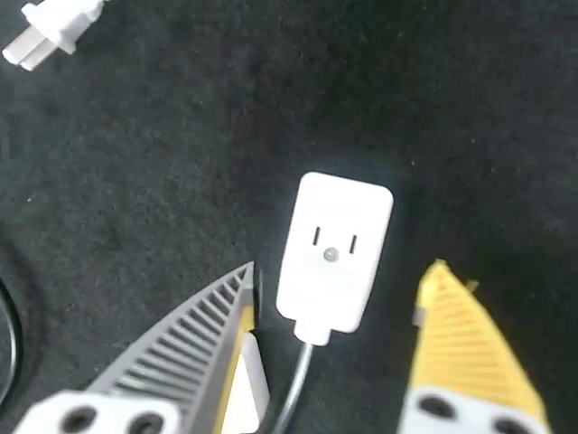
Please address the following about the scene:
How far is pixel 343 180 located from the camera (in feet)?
0.421

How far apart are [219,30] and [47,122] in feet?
0.261

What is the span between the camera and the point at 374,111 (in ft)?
0.494

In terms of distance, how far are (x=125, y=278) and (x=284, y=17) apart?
0.391ft

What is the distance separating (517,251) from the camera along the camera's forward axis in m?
0.146

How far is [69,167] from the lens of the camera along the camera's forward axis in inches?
6.61

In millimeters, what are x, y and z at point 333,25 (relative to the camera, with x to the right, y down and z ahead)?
(20, -68, 151)

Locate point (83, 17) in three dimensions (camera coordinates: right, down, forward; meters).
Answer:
(-0.074, -0.074, 0.156)

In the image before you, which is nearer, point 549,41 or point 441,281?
point 441,281

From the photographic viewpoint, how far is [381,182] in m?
0.152

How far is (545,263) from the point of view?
145 mm

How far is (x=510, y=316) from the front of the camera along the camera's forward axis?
0.147 metres

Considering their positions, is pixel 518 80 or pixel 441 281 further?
pixel 518 80

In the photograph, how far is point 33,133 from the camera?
16.9cm

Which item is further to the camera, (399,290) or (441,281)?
(399,290)

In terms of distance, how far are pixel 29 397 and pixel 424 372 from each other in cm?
17.0

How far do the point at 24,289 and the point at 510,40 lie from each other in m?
0.211

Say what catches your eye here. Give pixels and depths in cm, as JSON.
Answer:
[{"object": "outlet socket", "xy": [334, 249], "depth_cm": 12.9}]
